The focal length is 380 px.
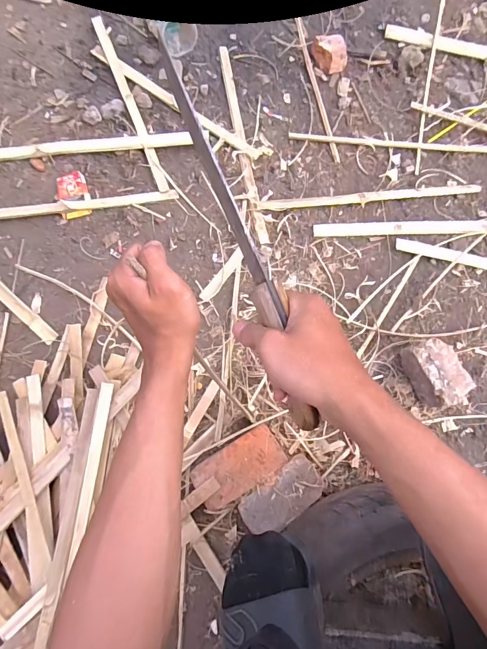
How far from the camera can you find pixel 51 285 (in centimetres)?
84.4

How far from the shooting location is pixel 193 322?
0.350 m

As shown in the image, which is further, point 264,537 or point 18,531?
point 18,531

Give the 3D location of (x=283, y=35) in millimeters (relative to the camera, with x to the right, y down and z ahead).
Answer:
(105, -763, 1010)

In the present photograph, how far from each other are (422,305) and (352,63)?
654mm

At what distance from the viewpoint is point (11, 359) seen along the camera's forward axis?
2.653 ft

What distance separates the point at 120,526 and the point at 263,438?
0.482m

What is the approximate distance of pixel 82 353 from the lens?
79.4cm

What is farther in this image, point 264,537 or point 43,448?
point 43,448

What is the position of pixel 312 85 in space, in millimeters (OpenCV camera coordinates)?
(173, -600, 961)

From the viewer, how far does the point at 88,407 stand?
2.299ft

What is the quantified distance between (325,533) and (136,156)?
876mm

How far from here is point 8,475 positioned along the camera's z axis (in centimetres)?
71.8

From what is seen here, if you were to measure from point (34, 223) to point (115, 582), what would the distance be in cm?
84.5

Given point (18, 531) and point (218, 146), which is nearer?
point (18, 531)

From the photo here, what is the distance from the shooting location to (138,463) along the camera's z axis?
0.996ft

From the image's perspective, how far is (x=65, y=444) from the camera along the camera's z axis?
0.701m

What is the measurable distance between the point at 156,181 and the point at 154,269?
0.648 metres

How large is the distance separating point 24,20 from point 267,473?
4.337 feet

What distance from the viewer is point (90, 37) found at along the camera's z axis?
1.020 m

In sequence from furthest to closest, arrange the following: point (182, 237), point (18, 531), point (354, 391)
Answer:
point (182, 237) > point (18, 531) > point (354, 391)

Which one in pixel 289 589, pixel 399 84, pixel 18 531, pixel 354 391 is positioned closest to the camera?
pixel 354 391

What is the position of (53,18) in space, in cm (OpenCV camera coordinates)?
(-51.4, -82.7, 103.6)
